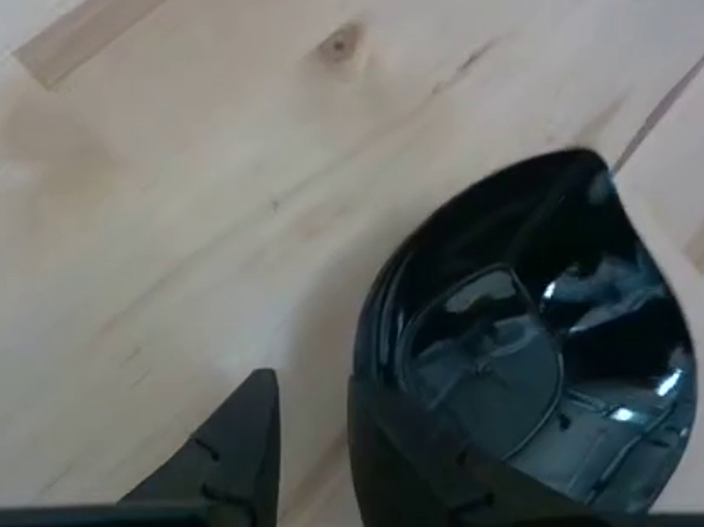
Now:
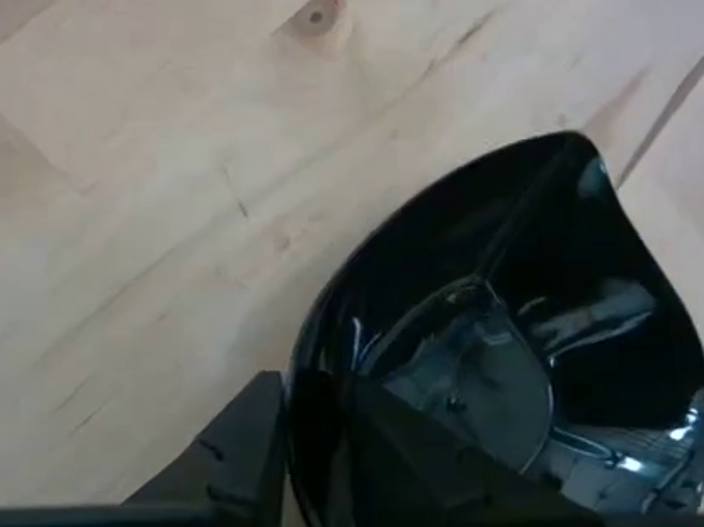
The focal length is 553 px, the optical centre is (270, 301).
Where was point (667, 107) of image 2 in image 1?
[645, 126]
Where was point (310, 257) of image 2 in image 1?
[331, 247]
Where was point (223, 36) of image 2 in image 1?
[262, 60]
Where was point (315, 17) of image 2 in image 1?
[338, 46]
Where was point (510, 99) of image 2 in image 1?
[506, 117]
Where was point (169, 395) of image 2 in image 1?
[212, 357]
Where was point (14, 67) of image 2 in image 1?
[92, 84]
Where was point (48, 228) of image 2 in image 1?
[117, 217]
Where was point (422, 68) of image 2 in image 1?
[429, 89]
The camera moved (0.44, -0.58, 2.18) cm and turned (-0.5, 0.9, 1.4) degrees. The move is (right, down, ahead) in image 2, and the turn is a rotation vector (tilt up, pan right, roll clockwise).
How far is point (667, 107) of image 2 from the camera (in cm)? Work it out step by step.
Match in image 1: (645, 126)
Lens distortion: small
Without the rotation = (645, 126) rotated by (0.5, -0.9, -1.4) degrees = (629, 114)
Shift in x = 629 - 667 = -38 px
Pixels from centre = 629 - 270 = 359 px
Depth = (focal length × move right - pixels from centre × move ahead) / shift = (553 × 0.44 - 359 × 2.18) / (-38) = (243.32 - 782.62) / (-38) = -539.3 / (-38) = 14.2 cm
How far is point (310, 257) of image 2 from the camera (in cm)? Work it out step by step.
Match in image 1: (331, 247)
Lens distortion: small
Without the rotation = (331, 247) rotated by (0.5, -0.9, -1.4) degrees = (321, 241)
Shift in y = 241 - 257 = -16 px
Pixels from centre = 241 - 301 = -60 px
Depth = (focal length × move down - pixels from centre × move ahead) / shift = (553 × (-0.58) - (-60) × 2.18) / (-16) = (-320.74 - (-130.8)) / (-16) = -189.94 / (-16) = 11.9 cm
